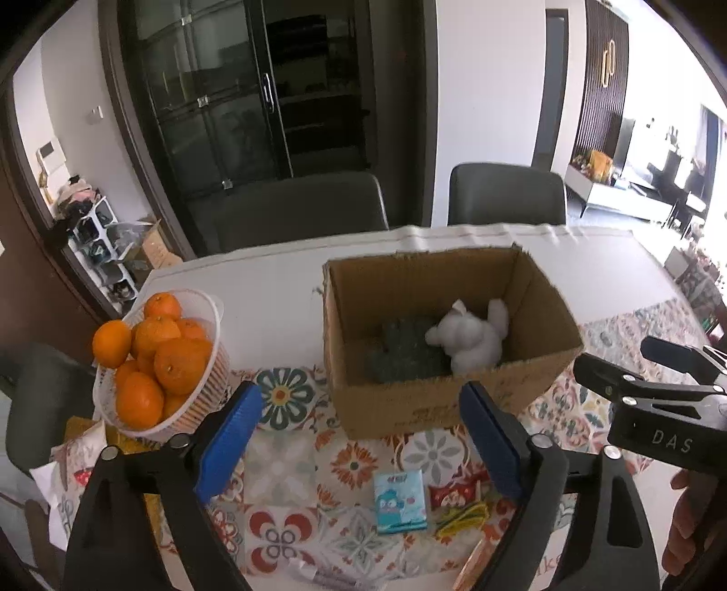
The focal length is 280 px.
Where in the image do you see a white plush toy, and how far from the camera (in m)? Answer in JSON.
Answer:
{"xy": [473, 341], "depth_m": 0.300}

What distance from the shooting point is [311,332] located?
423mm

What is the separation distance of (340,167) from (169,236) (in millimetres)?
1764

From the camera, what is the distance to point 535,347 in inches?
11.21

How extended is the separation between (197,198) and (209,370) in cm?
148.7

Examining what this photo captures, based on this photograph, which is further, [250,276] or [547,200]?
[547,200]

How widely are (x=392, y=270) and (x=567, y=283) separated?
1.343ft

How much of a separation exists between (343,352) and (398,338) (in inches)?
2.84

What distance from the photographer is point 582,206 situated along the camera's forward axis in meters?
1.859

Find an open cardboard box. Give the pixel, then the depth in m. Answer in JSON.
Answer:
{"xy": [400, 409], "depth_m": 0.229}

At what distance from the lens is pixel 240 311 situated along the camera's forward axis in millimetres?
462

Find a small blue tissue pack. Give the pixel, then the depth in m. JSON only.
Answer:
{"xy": [400, 503], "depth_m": 0.236}

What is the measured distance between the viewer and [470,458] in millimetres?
283

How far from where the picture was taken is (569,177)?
1.899 m

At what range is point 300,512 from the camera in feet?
0.841

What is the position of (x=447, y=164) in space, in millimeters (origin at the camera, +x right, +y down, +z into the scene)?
(447, -738, 1245)

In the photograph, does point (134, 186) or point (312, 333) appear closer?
point (312, 333)

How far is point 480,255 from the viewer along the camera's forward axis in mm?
291

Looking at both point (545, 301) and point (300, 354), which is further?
point (300, 354)

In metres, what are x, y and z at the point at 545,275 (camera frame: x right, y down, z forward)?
(0.201, -0.036, 0.255)
